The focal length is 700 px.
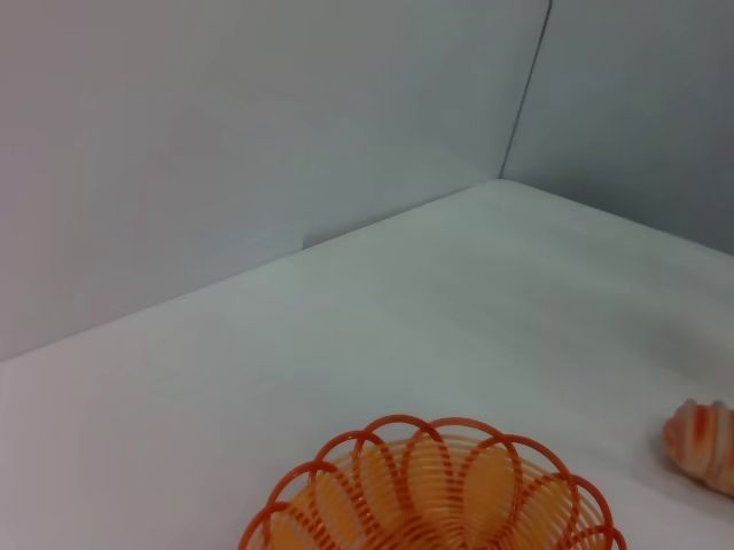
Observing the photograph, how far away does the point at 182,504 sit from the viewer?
1.067 ft

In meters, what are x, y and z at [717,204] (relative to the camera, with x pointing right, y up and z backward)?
(0.392, 0.081, -0.773)

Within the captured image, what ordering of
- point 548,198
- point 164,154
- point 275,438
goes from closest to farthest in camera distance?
point 275,438 < point 164,154 < point 548,198

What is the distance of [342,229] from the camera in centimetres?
62.9

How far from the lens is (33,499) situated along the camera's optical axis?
315 mm

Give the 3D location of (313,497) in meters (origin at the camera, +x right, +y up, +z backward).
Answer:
(-0.019, -0.092, -0.293)

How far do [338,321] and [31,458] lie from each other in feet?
0.72

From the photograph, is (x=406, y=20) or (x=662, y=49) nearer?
(x=406, y=20)

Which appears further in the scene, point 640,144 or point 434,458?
point 640,144

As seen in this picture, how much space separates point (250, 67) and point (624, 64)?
482mm

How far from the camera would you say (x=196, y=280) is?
50.0cm

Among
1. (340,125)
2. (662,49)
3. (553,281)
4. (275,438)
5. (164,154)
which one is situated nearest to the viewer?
(275,438)

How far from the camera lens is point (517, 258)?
653 mm

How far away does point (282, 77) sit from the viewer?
1.580 feet

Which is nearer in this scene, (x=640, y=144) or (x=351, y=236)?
(x=351, y=236)

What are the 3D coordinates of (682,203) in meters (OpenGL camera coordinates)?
(0.362, 0.084, -0.789)

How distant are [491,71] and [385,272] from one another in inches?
11.02

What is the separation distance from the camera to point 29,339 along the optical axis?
0.41m

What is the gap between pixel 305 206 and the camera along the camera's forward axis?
1.861 ft

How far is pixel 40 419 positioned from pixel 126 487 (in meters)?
0.07

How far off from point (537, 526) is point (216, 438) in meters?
0.17

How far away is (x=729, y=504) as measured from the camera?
38.8 cm

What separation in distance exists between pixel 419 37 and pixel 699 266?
0.37m
